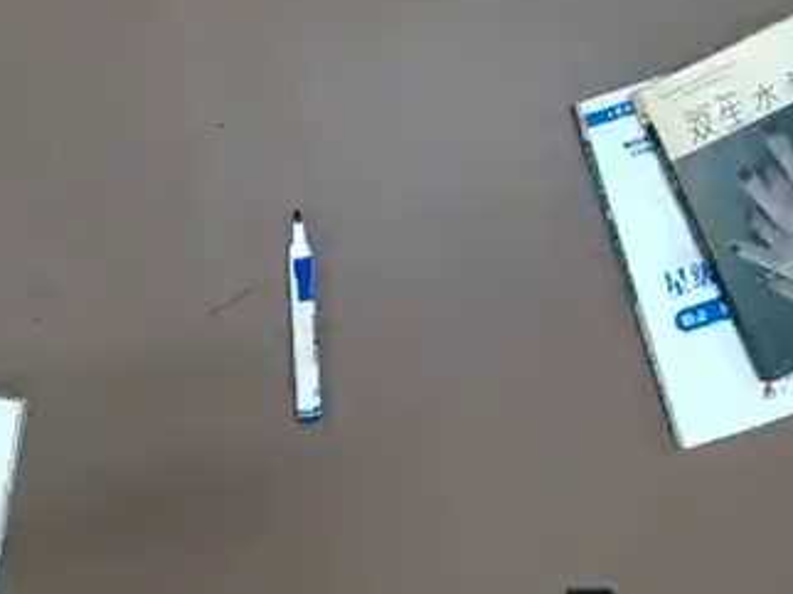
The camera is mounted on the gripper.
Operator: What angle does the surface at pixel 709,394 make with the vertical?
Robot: approx. 88 degrees
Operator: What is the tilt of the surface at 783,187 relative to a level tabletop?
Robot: approx. 2 degrees
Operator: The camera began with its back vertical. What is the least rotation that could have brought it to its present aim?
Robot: approx. 84 degrees
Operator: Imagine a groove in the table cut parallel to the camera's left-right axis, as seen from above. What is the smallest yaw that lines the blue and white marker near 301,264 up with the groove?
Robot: approx. 87 degrees
